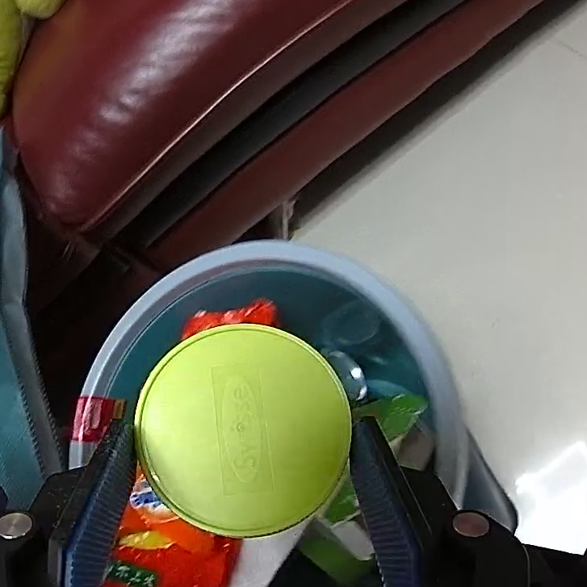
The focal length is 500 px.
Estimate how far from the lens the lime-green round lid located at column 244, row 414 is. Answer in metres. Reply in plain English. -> Looking through the camera, the lime-green round lid located at column 244, row 414 is about 0.116 metres away.
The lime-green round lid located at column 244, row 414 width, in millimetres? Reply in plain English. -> The span of the lime-green round lid located at column 244, row 414 from edge to edge is 52 millimetres.
